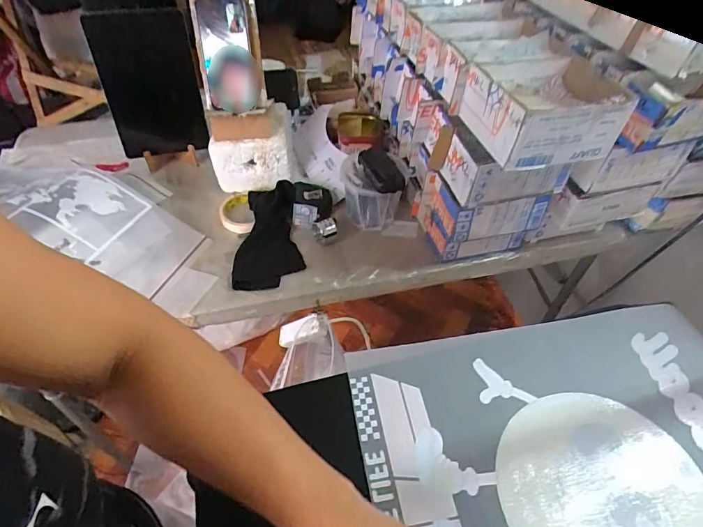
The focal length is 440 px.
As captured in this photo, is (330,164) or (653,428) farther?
(330,164)

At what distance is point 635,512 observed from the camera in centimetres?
39.4

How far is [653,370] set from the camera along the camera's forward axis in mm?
486

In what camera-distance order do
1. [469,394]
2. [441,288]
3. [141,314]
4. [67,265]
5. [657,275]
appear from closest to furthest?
[67,265], [141,314], [469,394], [657,275], [441,288]

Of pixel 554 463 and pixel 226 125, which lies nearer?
pixel 554 463

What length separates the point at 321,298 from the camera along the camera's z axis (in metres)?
0.738

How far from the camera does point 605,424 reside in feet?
1.472

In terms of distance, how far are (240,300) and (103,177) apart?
334mm

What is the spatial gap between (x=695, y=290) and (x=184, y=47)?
3.561ft

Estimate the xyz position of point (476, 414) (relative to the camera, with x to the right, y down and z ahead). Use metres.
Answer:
(0.128, 0.154, 0.450)

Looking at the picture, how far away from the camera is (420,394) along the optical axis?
0.461m

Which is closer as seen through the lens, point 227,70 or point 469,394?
point 469,394

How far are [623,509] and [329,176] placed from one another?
26.86 inches

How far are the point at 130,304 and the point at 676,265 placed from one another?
3.093 feet

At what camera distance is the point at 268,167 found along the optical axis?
2.763 ft

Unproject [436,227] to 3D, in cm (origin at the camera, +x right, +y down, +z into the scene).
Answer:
(14.5, -6.2, 75.6)

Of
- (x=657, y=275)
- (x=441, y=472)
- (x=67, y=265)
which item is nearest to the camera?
(x=67, y=265)

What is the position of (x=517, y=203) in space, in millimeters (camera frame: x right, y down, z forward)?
(242, -88, 642)

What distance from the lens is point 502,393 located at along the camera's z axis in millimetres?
465

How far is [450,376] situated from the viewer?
18.71 inches

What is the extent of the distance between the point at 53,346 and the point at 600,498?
0.461 meters

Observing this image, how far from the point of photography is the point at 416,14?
672 mm

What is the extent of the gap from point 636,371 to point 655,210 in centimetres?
42.1
